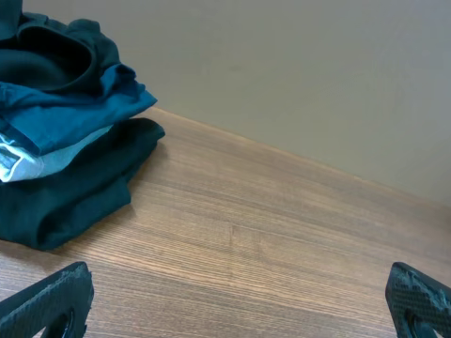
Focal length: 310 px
- how far is the hand from the black garment at x=33, y=212 at the finger tips
Measure in centimetres. Roughly is fine. Say it as you would aloud.
- twenty-two centimetres
- how far is the hand from the blue garment at x=46, y=120 at the finger tips
Measure in centimetres. Roughly is fine. Say it as you would aloud.
- twenty-five centimetres
